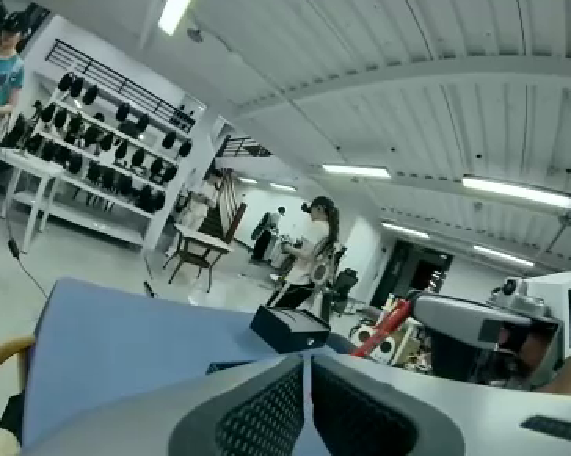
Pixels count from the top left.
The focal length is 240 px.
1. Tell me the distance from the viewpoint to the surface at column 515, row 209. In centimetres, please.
About 259.5 cm.
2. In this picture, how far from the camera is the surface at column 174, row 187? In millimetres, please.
About 3355 mm.
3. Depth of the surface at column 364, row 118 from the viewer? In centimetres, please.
About 283.6 cm.
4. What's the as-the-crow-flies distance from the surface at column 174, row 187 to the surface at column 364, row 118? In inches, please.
About 110.9 in.
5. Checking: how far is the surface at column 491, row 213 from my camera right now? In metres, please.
About 3.116 m.
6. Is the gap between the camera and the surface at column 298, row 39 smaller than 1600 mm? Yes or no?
No.
